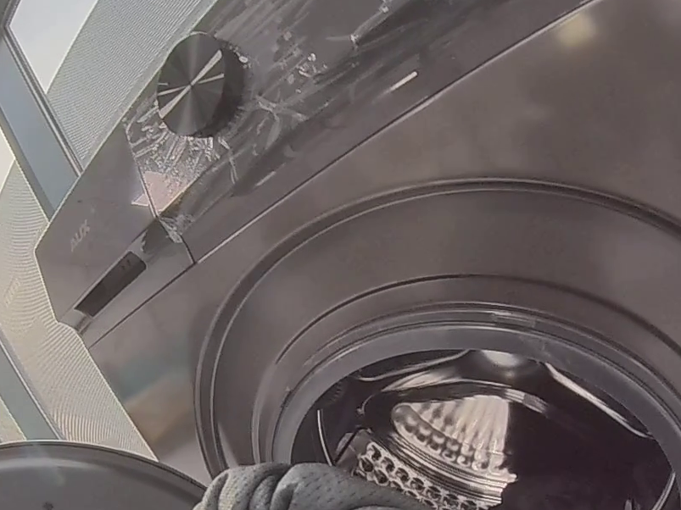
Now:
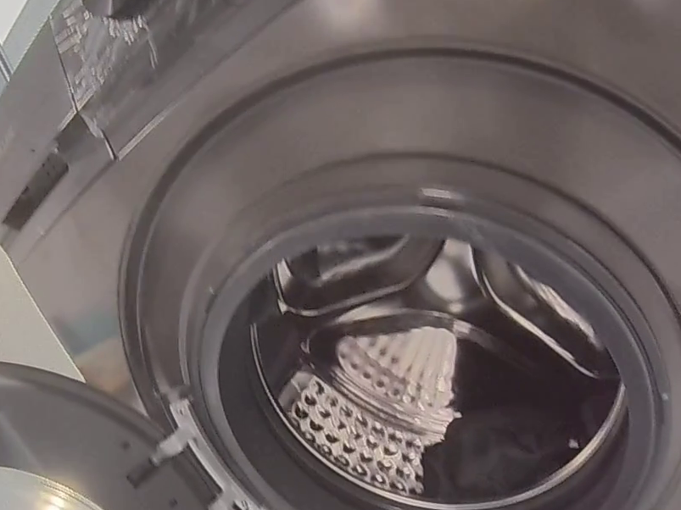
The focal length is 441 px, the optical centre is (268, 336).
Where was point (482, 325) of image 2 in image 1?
[535, 393]
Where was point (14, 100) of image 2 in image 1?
[87, 194]
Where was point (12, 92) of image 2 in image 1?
[85, 186]
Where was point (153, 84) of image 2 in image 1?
[233, 199]
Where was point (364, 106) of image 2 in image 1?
[438, 231]
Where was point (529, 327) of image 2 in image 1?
[581, 393]
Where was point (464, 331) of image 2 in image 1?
[517, 398]
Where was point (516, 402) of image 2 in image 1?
[570, 469]
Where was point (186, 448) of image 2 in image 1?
out of view
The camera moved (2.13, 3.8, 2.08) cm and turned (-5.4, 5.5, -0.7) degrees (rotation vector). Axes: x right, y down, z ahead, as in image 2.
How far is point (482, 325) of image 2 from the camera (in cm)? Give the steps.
Match in image 1: (535, 393)
Lens distortion: too large to triangulate
Depth ≈ 50.9 cm
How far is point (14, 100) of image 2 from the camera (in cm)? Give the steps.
Match in image 1: (87, 194)
Lens distortion: too large to triangulate
Depth ≈ 29.5 cm
